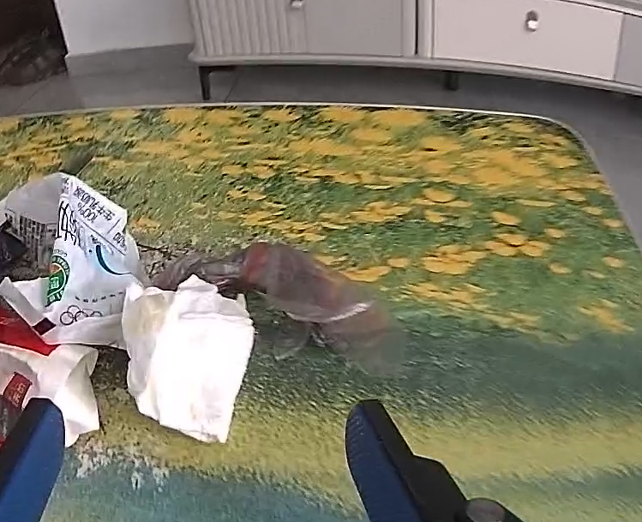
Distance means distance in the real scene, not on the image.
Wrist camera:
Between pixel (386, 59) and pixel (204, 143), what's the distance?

Approx. 1.12 m.

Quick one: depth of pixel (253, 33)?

Approx. 1.35 m.

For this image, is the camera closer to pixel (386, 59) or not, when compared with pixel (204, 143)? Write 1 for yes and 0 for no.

0

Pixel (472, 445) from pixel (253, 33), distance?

Approx. 1.36 m.

